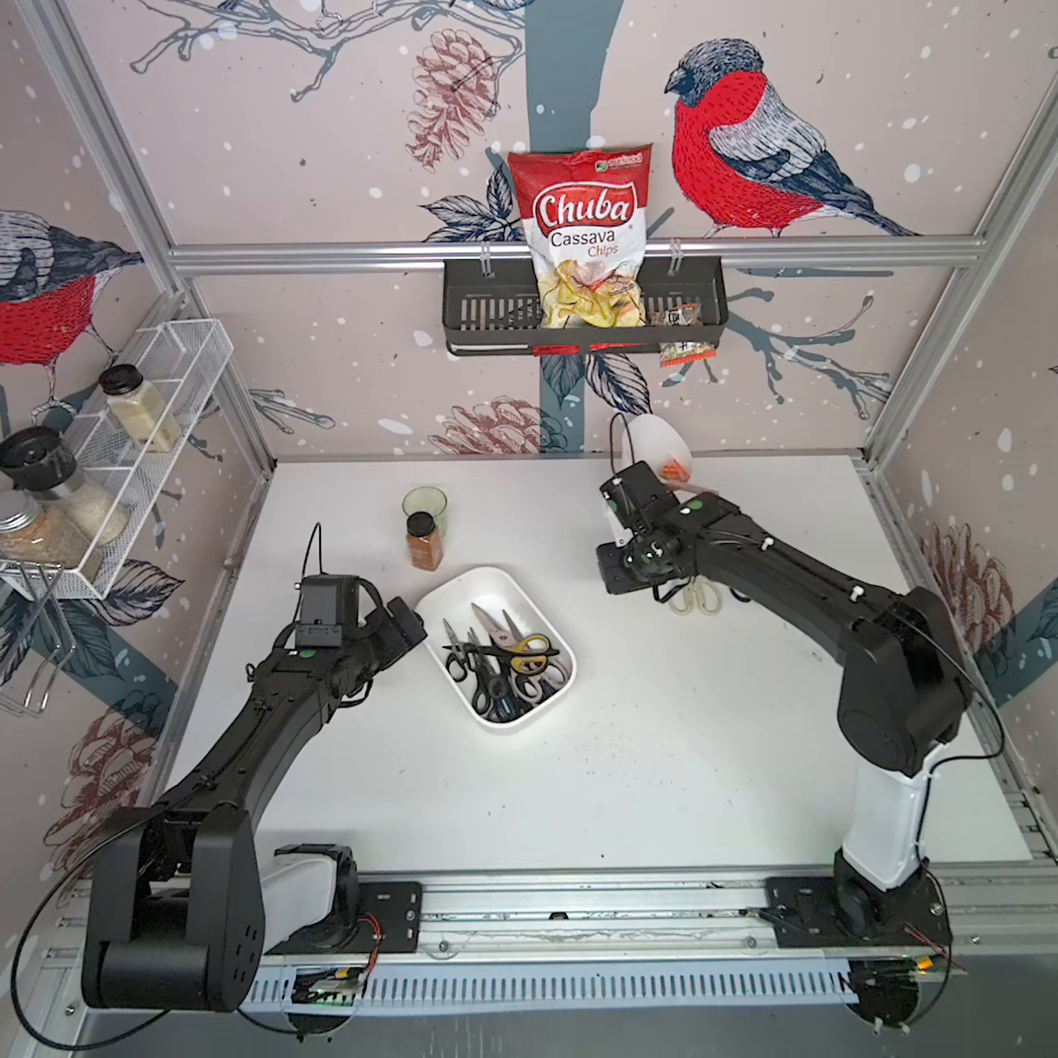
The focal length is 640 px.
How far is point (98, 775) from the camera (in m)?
0.819
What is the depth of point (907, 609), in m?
0.514
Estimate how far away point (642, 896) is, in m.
0.765
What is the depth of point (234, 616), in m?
1.028
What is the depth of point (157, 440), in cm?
77.4
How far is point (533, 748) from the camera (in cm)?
89.4
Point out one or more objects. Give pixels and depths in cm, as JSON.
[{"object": "white wire spice rack", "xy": [124, 453], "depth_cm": 80.6}, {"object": "red sweet pepper spice bottle", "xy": [425, 540], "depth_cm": 101.7}, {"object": "spice jar black lid", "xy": [137, 403], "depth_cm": 74.4}, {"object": "green glass cup", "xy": [421, 499], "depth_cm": 109.7}]
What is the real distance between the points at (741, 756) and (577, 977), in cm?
33.7
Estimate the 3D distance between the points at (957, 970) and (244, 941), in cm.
72.9
